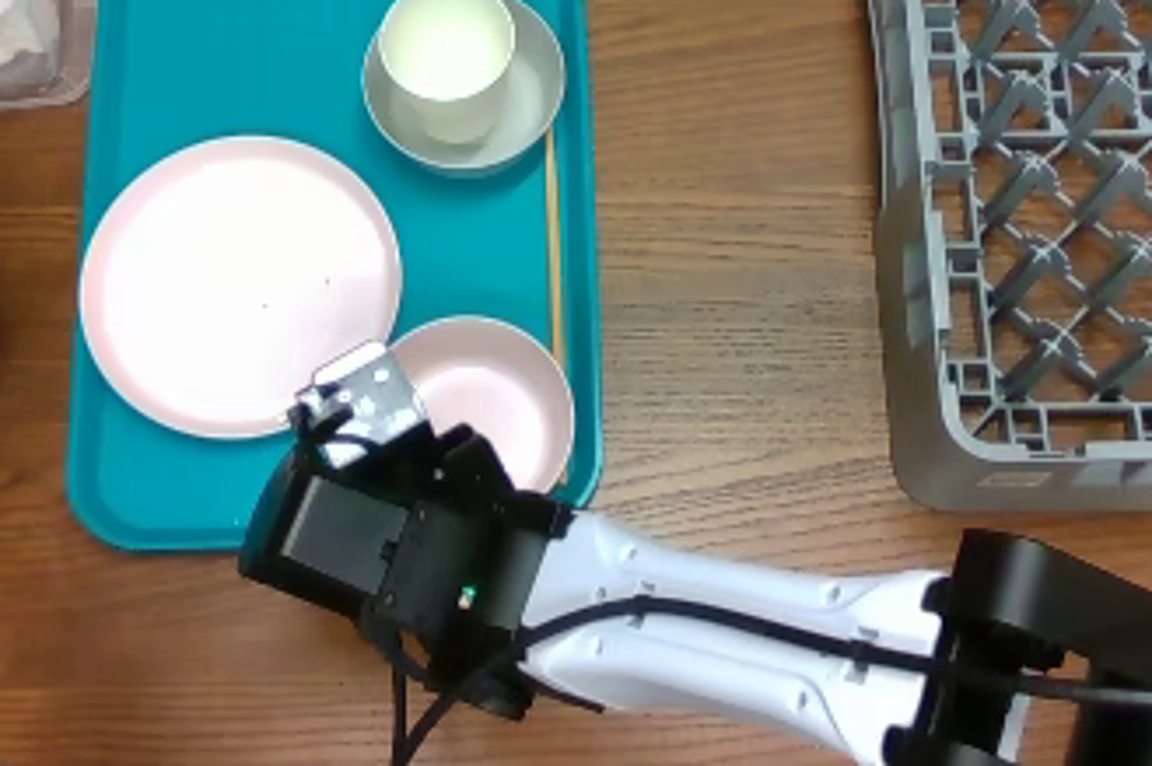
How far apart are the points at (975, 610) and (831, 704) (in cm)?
5.5
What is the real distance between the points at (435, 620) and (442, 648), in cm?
3.9
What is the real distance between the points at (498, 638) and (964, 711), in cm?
19.0
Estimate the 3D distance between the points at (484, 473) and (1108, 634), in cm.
38.3
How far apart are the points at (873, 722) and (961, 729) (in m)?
0.027
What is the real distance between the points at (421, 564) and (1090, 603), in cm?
29.1
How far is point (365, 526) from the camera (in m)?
0.655
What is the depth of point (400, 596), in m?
0.655
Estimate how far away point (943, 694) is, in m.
0.464
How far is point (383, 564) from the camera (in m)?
0.654
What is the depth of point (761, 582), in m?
0.525
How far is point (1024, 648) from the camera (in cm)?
49.2
